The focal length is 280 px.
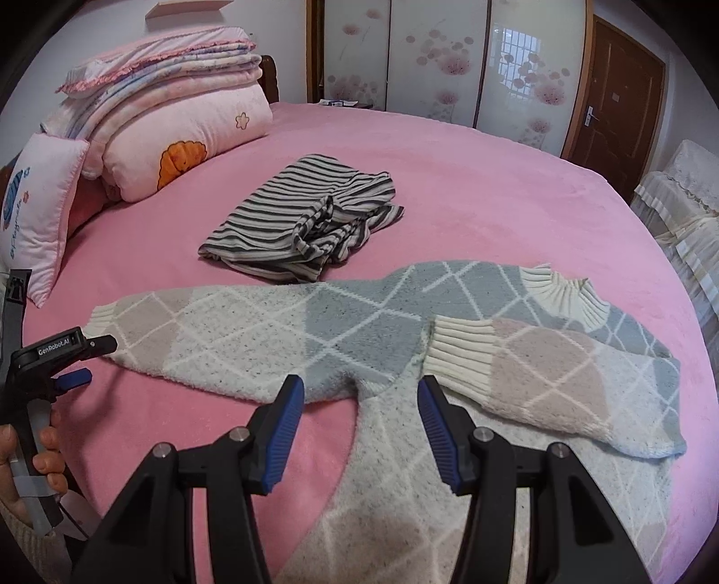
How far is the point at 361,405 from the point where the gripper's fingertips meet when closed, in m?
0.093

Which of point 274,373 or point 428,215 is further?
point 428,215

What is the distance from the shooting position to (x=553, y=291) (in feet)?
1.007

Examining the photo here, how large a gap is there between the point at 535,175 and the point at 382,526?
3.211 feet

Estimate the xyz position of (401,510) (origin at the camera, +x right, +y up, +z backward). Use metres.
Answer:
(0.030, -0.146, -0.160)

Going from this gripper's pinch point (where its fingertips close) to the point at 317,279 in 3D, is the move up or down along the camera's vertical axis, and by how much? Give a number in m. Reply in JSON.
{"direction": "up", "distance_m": 0.072}

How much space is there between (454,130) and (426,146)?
45.8 cm

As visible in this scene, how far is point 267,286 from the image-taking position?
0.325m

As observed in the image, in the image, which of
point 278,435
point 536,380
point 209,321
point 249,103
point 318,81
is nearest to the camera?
point 278,435

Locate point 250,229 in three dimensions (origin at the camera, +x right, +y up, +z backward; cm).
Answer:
(-15.8, 11.6, -36.1)

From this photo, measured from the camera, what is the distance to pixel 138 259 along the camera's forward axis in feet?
1.163

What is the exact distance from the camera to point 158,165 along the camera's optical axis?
50.1cm

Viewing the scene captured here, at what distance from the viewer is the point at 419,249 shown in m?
0.371

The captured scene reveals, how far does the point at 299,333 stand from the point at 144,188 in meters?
0.656

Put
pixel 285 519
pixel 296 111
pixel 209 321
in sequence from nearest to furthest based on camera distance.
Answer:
pixel 285 519 < pixel 209 321 < pixel 296 111

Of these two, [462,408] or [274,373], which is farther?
[274,373]

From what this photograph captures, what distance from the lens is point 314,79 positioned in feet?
5.557

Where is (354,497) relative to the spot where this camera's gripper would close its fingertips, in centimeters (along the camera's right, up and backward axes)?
(-0.6, -10.1, -4.0)

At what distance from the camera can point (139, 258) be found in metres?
0.356

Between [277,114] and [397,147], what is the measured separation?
2.970 feet

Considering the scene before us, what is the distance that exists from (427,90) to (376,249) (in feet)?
6.446

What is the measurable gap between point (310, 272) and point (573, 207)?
2.366 feet

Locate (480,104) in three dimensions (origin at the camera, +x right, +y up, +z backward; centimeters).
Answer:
(85.4, 147.2, -142.4)

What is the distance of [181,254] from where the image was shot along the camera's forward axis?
1.184 ft

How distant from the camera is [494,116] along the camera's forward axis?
4.723ft

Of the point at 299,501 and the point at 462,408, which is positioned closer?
the point at 462,408

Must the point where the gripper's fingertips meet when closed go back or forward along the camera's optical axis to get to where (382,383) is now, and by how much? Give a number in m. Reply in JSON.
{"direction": "forward", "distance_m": 0.095}
